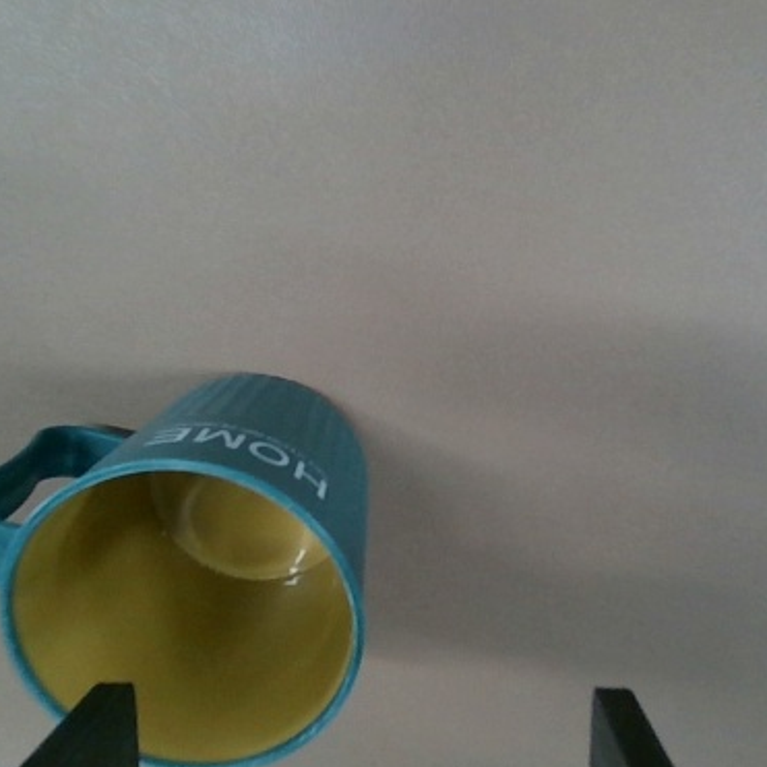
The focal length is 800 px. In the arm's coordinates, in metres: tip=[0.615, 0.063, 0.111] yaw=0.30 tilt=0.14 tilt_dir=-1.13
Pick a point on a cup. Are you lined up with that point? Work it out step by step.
Cup: pixel (193, 569)
Going straight down, the gripper lands at: (383, 501)
Gap right in the picture ~ -0.065 m
Gap up in the picture ~ -0.020 m
Picture right, in the arm's axes = (cos(yaw), sin(yaw)) = (cos(0.30), sin(0.30)) = (0.955, 0.296)
Picture up, in the arm's axes = (-sin(yaw), cos(yaw)) = (-0.296, 0.955)
Move = gap right * picture right + gap up * picture up = -0.065 * (0.955, 0.296) + (-0.020) * (-0.296, 0.955) = (-0.056, -0.038) m
Target = tip + move = (0.615, 0.063) + (-0.056, -0.038) = (0.559, 0.025) m
Distance to move = sqrt((-0.056)**2 + (-0.038)**2) = 0.068 m
Lined up (within 0.02 m)? 0.068 >= 0.02, so no
